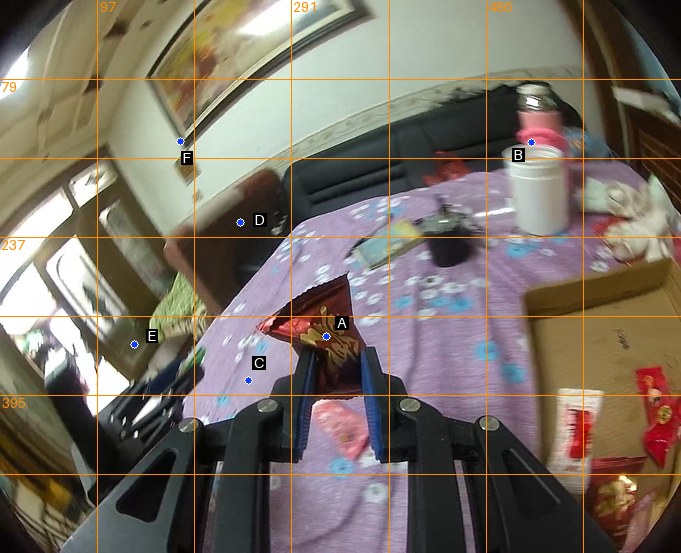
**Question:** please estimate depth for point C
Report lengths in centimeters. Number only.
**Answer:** 32.3

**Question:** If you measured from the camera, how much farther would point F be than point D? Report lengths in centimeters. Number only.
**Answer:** 34.7

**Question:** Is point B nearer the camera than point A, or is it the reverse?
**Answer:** point A

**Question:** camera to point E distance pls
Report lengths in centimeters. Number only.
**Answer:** 231.6

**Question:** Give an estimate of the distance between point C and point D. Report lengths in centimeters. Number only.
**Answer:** 135.5

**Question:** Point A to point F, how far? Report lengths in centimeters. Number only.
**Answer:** 262.9

